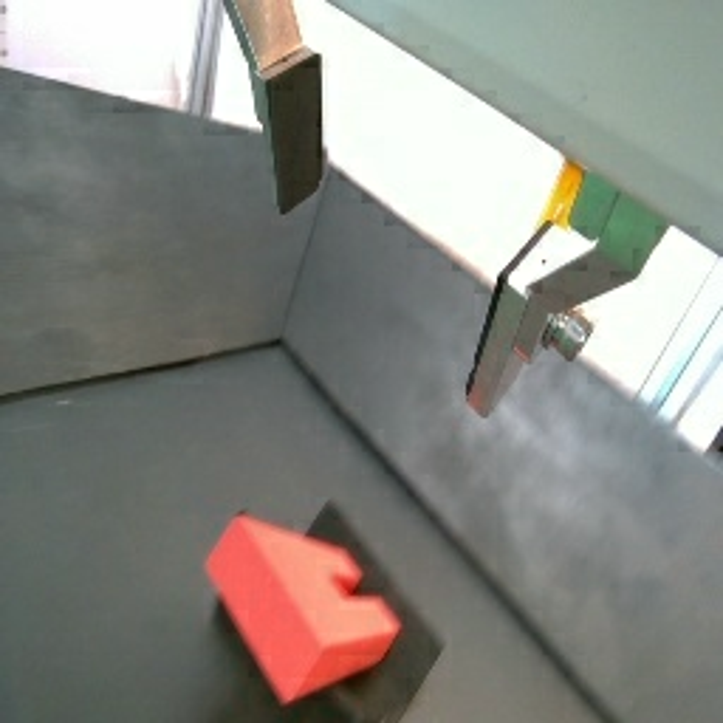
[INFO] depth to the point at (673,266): 49 centimetres
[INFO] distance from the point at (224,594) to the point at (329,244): 44 centimetres
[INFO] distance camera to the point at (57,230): 38 centimetres
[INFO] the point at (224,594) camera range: 20 centimetres
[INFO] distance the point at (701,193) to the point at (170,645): 31 centimetres
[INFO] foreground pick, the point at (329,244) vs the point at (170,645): the point at (170,645)
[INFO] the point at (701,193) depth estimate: 6 centimetres
